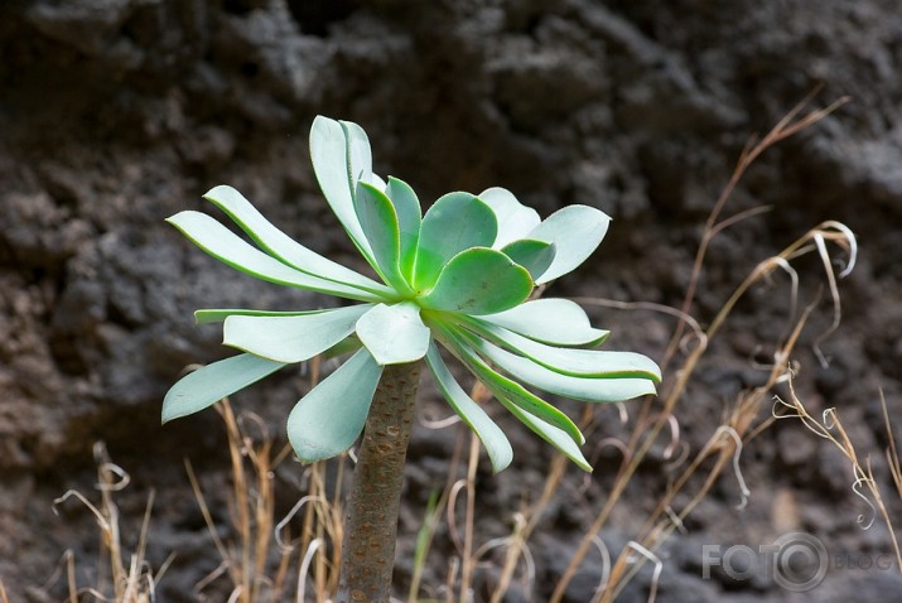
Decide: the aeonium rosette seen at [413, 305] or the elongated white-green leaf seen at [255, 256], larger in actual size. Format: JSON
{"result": "aeonium rosette"}
